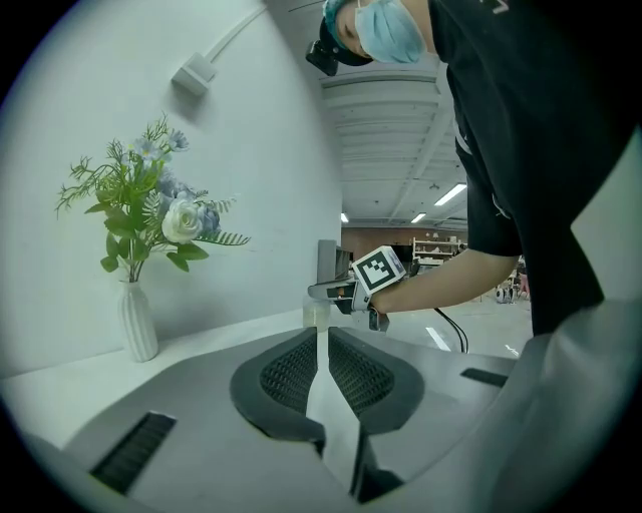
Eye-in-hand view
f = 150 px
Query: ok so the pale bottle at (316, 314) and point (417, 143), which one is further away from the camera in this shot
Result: Point (417, 143).
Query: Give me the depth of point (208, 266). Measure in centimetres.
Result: Around 34.1 cm.
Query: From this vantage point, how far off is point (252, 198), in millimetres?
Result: Around 498 mm.
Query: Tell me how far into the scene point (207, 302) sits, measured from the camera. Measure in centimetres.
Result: Around 32.9 cm.
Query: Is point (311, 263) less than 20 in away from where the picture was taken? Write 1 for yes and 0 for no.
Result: 0
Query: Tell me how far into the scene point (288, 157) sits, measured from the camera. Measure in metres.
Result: Around 0.701 m.
